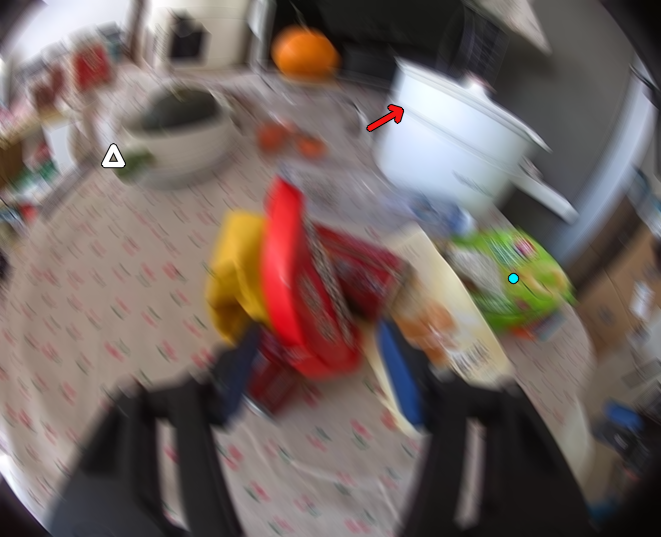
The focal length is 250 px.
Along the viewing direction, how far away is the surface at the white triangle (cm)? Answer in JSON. {"answer_cm": 29.0}
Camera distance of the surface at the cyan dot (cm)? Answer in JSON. {"answer_cm": 22.7}
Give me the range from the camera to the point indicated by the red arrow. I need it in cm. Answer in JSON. {"answer_cm": 27.8}
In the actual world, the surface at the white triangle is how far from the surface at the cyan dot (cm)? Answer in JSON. {"answer_cm": 59.9}
